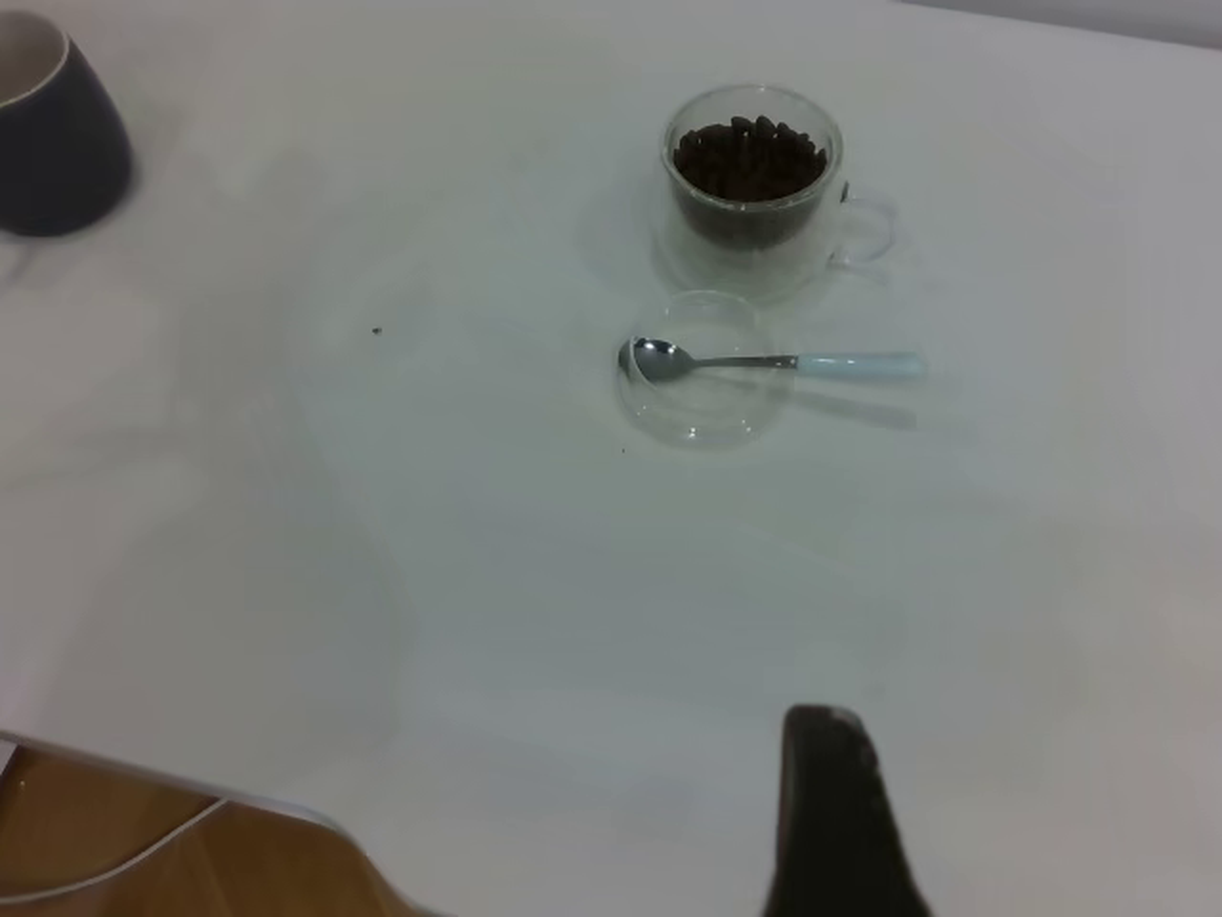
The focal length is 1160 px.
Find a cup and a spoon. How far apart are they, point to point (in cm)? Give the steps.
Cup: at (757, 249), depth ~ 57.9 cm
Spoon: at (663, 362), depth ~ 57.1 cm
Difference in the image plane ~ 7.4 cm
Depth difference = 57.9 - 57.1 = 0.8 cm
Distance = sqrt(difference in the image plane**2 + depth difference**2) = sqrt(7.4**2 + 0.8**2) = 7.4 cm
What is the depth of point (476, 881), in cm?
44.9
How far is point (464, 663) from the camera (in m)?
0.493
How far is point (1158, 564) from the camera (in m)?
0.510
